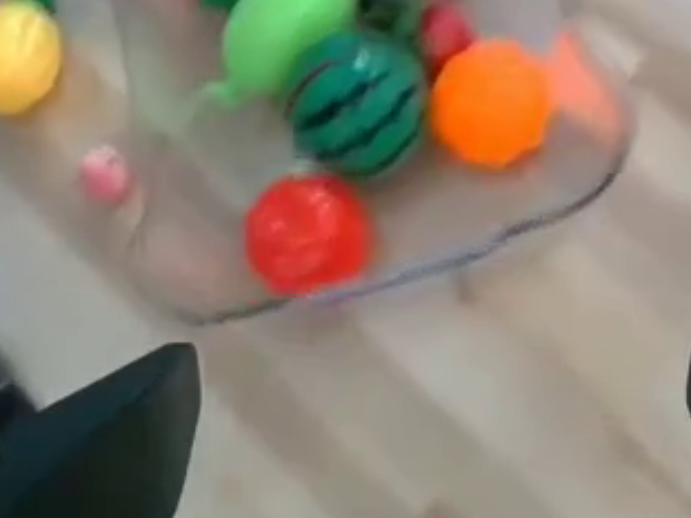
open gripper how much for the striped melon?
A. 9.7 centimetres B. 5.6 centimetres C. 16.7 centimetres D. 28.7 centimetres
B.
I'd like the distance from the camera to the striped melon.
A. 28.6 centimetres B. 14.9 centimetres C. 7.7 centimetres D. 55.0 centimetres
A.
